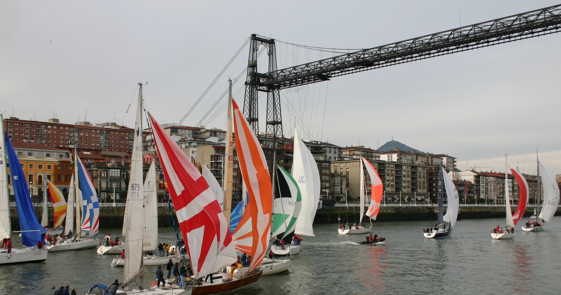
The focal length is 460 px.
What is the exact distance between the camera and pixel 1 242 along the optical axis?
42.2m

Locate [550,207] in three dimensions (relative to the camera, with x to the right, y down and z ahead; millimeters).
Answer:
(36828, 8232, 61933)

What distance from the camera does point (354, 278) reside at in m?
26.7

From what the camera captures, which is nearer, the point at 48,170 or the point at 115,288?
the point at 115,288

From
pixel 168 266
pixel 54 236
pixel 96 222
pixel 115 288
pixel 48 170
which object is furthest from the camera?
pixel 48 170

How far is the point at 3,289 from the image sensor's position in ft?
74.0

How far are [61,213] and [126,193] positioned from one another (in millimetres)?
28492

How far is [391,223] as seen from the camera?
7708 cm

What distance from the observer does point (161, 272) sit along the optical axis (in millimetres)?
18569

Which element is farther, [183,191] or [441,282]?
[441,282]

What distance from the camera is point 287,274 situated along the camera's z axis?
27.0 metres

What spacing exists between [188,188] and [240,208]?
14.4 meters

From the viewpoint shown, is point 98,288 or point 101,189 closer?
point 98,288

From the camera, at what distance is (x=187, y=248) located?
1805 centimetres

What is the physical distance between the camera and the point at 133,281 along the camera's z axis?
17.4 meters

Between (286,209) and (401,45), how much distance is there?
32265 mm

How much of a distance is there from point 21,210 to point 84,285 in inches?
350

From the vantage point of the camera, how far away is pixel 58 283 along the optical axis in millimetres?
23954

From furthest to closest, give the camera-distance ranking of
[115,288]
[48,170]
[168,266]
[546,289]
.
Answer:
[48,170] > [546,289] > [168,266] > [115,288]

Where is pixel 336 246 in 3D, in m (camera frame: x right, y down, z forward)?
(5.03, 8.93, 41.16)

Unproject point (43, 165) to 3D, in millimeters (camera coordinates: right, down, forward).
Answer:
(-37238, 2840, 72766)

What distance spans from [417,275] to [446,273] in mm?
2073

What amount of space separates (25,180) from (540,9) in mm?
45834
